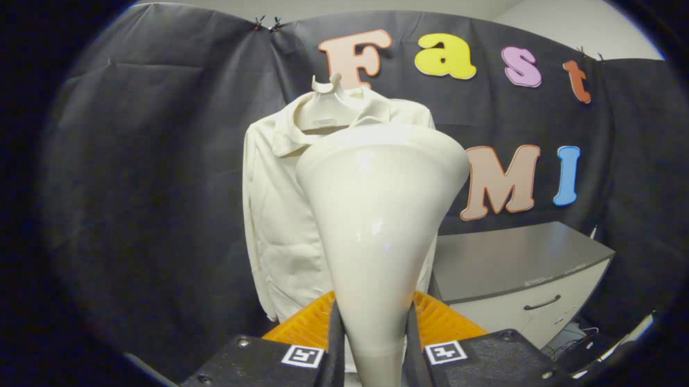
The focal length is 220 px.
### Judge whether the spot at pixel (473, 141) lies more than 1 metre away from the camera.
No.

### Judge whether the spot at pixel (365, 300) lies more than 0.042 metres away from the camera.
Yes.

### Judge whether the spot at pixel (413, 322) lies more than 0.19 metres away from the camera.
No.

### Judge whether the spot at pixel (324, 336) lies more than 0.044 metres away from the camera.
Yes.

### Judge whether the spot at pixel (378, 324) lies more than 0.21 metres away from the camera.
No.

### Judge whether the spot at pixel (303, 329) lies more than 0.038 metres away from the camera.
Yes.

